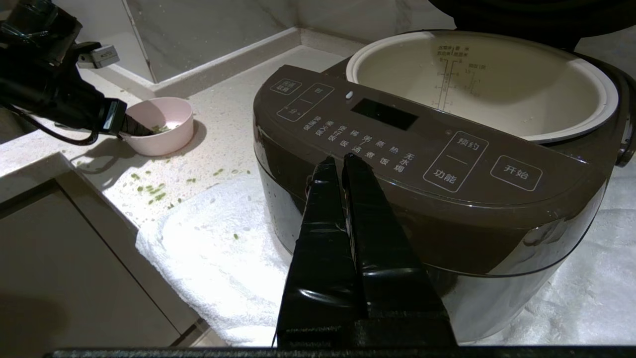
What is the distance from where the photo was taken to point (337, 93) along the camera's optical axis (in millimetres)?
227

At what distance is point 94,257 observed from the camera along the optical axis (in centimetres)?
66.5

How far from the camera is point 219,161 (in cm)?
48.6

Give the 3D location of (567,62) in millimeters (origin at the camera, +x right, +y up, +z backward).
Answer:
(250, 121, -315)

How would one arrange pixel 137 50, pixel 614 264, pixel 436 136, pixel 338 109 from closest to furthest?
pixel 436 136 < pixel 338 109 < pixel 614 264 < pixel 137 50

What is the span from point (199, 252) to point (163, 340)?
78.8cm

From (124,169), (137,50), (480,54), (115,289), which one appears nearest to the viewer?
(480,54)

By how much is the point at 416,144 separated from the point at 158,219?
0.344 meters

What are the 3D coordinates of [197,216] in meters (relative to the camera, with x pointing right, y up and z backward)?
(-0.152, -0.042, -0.401)

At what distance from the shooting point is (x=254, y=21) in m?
0.701

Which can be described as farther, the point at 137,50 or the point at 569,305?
the point at 137,50

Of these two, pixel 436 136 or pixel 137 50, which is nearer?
pixel 436 136

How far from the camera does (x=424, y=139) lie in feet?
0.609

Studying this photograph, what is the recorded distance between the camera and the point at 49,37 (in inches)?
14.14

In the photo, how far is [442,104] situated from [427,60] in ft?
0.210

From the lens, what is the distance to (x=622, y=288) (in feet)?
1.019

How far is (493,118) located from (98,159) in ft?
1.902

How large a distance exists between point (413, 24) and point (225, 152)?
0.454m

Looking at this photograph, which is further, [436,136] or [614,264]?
[614,264]

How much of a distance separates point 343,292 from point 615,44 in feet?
2.048

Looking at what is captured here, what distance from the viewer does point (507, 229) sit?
15.0 cm

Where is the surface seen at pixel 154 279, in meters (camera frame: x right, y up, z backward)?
(-0.417, -0.245, -0.811)

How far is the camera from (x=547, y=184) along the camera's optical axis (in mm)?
157
